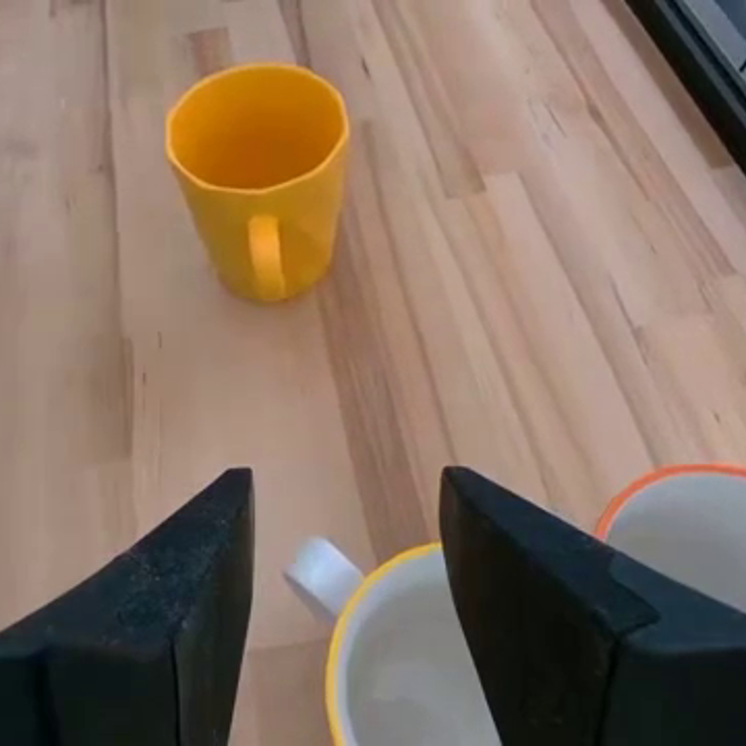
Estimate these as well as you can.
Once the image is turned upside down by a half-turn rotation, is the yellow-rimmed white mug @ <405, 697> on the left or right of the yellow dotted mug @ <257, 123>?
left

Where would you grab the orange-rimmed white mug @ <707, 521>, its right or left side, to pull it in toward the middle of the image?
left

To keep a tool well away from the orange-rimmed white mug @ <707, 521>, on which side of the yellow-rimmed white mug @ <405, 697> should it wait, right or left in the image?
left

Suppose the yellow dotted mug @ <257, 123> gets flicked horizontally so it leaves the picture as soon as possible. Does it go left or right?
left

